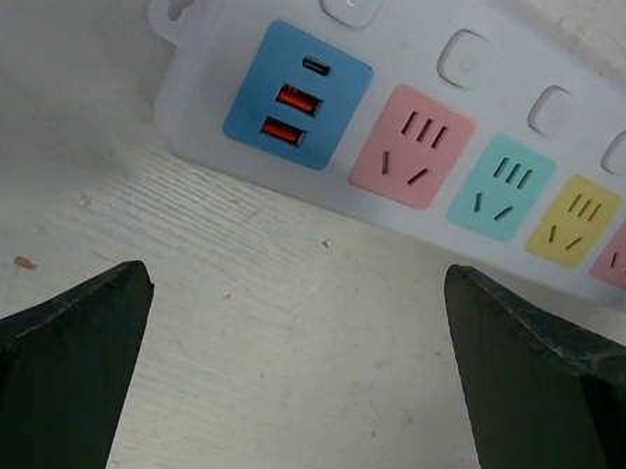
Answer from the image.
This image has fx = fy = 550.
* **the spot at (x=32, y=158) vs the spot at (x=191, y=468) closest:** spot at (x=32, y=158)
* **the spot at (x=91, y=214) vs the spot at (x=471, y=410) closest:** spot at (x=471, y=410)
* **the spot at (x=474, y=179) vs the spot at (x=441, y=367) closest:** spot at (x=474, y=179)
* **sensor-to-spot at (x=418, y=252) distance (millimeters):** 234
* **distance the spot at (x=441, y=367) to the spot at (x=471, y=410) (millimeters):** 152
